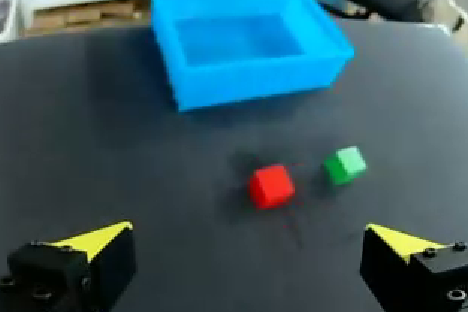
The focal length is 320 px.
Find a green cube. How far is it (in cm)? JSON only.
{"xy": [346, 164], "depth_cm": 33.0}
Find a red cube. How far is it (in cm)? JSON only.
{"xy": [269, 187], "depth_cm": 29.0}
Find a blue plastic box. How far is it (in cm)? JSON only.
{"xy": [239, 38], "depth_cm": 44.8}
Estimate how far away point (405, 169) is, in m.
0.389
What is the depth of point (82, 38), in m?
0.374
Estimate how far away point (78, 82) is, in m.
0.332
